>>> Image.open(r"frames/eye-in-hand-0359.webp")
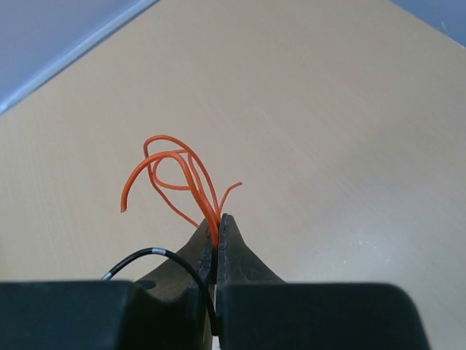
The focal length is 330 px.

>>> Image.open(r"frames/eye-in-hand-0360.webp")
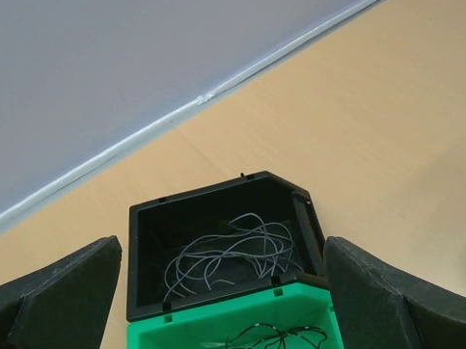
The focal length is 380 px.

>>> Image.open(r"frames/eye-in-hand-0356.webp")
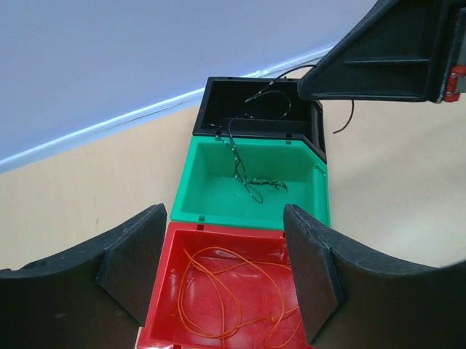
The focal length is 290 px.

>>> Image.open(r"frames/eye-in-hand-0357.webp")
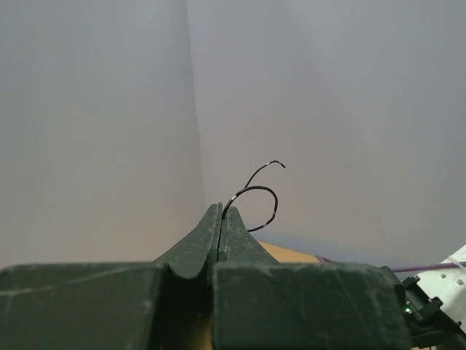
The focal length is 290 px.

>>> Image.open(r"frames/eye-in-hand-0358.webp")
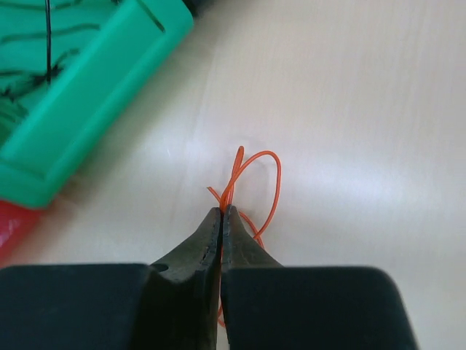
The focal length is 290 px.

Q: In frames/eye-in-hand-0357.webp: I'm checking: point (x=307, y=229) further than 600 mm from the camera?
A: yes
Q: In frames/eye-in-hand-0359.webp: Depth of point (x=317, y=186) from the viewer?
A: The camera is separated from point (x=317, y=186) by 306 mm.
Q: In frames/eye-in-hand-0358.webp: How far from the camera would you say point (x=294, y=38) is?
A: The z-distance from the camera to point (x=294, y=38) is 170 mm.
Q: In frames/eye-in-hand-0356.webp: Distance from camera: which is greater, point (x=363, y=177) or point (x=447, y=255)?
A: Of point (x=363, y=177) and point (x=447, y=255), the one farther from the camera is point (x=363, y=177).
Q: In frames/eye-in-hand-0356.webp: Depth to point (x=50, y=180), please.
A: Point (x=50, y=180) has a depth from the camera of 442 mm.
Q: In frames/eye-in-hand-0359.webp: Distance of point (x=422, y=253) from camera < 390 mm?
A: yes
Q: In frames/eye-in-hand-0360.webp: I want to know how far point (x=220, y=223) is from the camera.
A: Along the camera's viewing axis, point (x=220, y=223) is 397 mm out.
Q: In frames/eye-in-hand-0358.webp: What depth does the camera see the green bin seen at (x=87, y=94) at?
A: The green bin seen at (x=87, y=94) appears at a camera distance of 132 mm.
